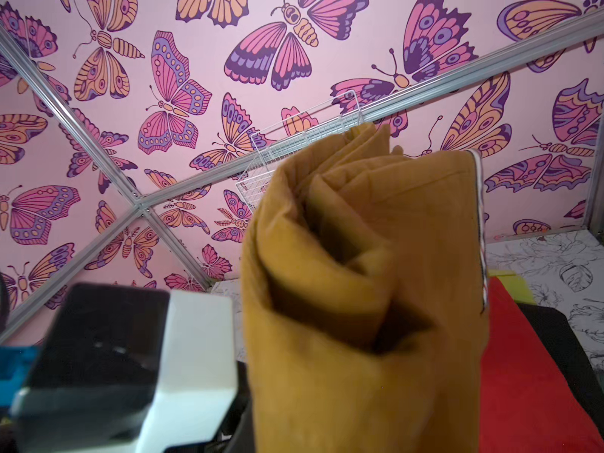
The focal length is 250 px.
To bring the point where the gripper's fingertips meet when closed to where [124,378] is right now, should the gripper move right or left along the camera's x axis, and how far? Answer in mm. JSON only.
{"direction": "left", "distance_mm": 37}

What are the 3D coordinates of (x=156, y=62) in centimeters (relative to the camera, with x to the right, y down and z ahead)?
(-35.4, -37.1, 60.3)

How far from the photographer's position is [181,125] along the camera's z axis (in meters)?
0.688

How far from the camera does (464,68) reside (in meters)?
0.481

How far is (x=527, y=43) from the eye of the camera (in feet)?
1.450

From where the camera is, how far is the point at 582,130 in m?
0.505

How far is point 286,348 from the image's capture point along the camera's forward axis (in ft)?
0.200

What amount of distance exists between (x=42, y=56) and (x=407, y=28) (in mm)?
898

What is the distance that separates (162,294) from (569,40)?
66.6 cm

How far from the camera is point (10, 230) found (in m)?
0.592

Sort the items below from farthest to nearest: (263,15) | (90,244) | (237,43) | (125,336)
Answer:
(90,244), (237,43), (263,15), (125,336)

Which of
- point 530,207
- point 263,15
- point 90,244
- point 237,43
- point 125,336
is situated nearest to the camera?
point 125,336

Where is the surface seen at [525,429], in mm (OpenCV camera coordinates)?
(254, 216, 300)

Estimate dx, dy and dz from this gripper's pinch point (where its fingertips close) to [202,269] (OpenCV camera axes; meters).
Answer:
(-0.411, 0.116, 0.952)

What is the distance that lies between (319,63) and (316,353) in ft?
1.936

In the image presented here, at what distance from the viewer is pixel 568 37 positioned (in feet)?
1.387

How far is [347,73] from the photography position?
0.534 metres

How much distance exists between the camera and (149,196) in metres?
0.830

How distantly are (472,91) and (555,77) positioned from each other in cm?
12.9

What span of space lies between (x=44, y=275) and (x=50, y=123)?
39.8 centimetres

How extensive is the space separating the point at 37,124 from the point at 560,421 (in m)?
1.174

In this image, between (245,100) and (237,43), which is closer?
(237,43)

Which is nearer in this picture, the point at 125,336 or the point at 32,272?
the point at 125,336

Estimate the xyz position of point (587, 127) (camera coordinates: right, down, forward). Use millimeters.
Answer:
(550, -179, 500)

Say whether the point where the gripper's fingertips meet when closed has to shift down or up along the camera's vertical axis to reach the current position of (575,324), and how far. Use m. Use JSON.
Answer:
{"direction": "down", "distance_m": 0.113}

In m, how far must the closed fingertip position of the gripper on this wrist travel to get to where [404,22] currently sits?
0.577

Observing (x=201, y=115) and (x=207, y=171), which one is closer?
(x=201, y=115)
